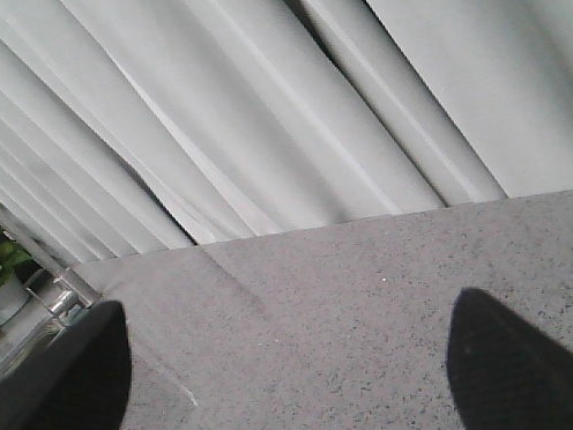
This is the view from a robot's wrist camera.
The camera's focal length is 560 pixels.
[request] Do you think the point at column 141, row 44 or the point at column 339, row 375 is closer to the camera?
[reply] point at column 339, row 375
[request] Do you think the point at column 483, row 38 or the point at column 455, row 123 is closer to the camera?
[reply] point at column 483, row 38
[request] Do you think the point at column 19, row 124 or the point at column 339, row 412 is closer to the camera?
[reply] point at column 339, row 412
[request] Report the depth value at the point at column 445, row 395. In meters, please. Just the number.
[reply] 0.420
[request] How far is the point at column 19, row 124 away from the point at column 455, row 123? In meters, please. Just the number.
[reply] 0.942
